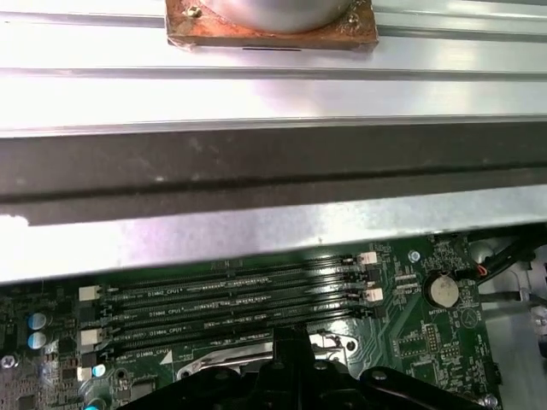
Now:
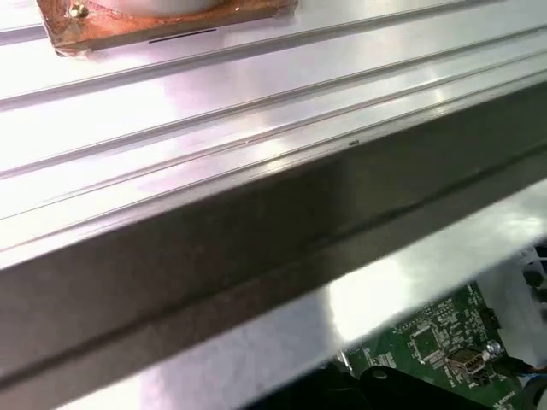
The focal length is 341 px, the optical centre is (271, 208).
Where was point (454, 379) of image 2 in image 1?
out of view
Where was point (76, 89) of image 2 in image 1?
[174, 73]
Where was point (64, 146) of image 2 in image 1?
[152, 116]
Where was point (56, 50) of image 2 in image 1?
[168, 39]
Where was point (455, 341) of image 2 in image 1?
[454, 383]
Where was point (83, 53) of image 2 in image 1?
[188, 45]
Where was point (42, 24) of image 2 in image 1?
[162, 16]
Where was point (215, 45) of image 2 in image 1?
[297, 63]
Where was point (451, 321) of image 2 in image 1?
[454, 363]
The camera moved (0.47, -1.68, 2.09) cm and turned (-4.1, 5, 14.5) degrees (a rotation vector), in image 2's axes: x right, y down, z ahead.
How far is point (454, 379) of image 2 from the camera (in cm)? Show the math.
In image 1: out of view, so can't triangulate
Depth by eye ≈ 19.8 cm
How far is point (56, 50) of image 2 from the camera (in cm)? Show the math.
In image 1: (168, 39)
Lens distortion: small
Without the rotation = (168, 39) rotated by (4.1, -5, -14.5) degrees = (84, 39)
Disparity in x = 84 − 56 = 28 px
Pixels from centre = 84 − 271 = -187 px
Depth = (focal length × move right − pixels from centre × move ahead) / disparity = (341 × 0.47 − (-187) × 2.09) / 28 = (160.27 − (-390.83)) / 28 = 551.1 / 28 = 19.7 cm
